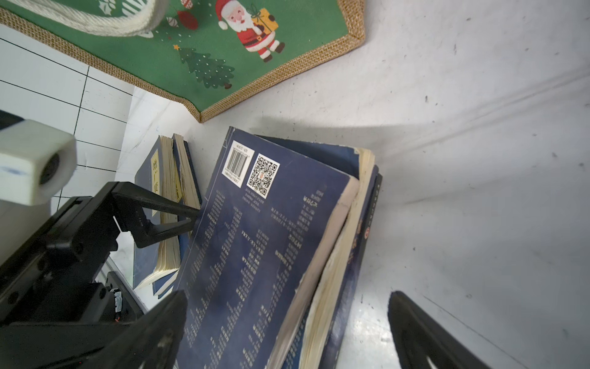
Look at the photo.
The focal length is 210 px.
Is the gripper to the left or right of the yellow label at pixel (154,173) in the image? right
In terms of the image's left and right, which way does the yellow label go to reach the dark book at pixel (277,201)? right
When the yellow label is moved over to the dark book, does it end up farther from the camera or closer to it? closer
